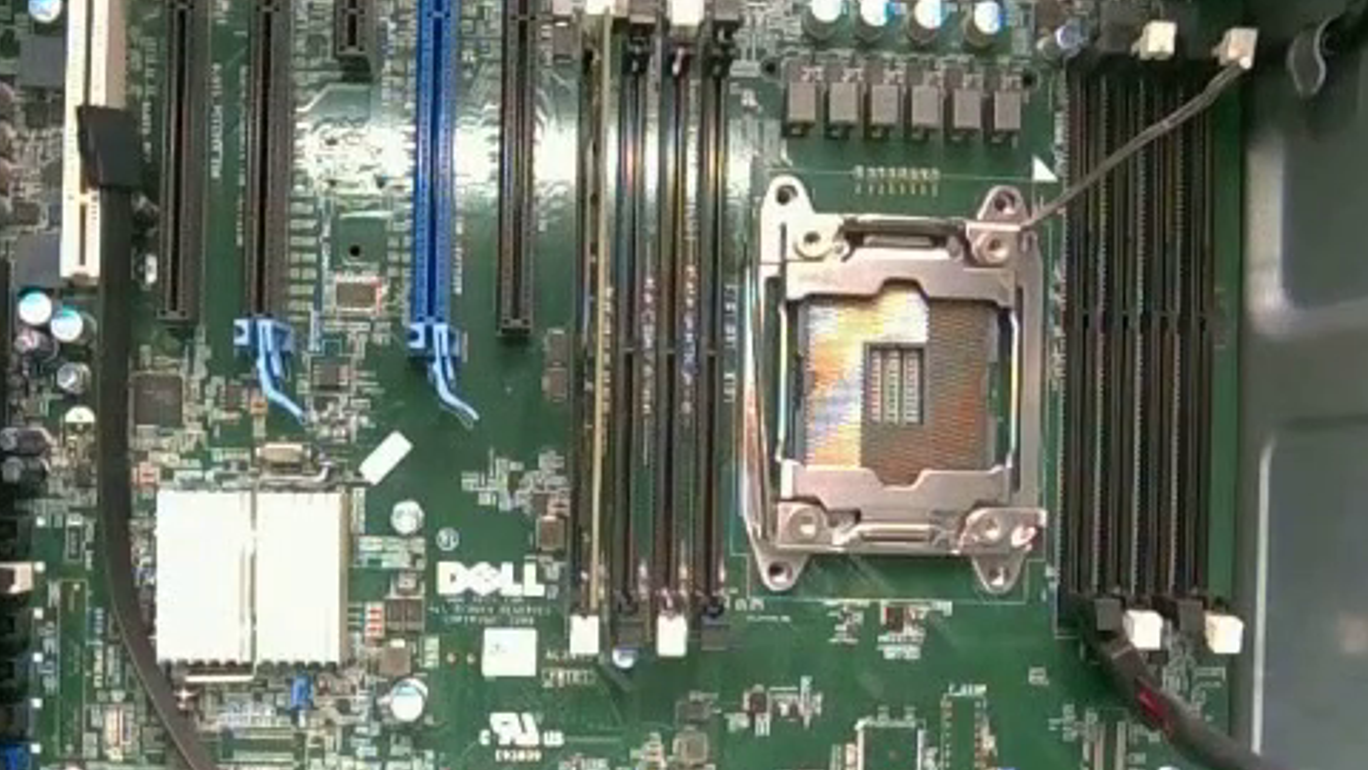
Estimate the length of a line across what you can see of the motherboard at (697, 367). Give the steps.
Real size ≈ 30.8 cm
Edges: (15, 367), (1232, 367)
Size in the image = 1232 − 15 = 1217 px
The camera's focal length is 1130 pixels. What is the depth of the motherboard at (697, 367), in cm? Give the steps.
Distance = focal length × real size / size in the image = 1130 × 30.8 / 1217 = 28.6 cm
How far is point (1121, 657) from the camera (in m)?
0.26
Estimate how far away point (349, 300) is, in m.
0.28
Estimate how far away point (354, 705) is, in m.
0.28
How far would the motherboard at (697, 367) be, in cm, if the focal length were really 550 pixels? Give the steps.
Distance = focal length × real size / size in the image = 550 × 30.8 / 1217 = 13.9 cm
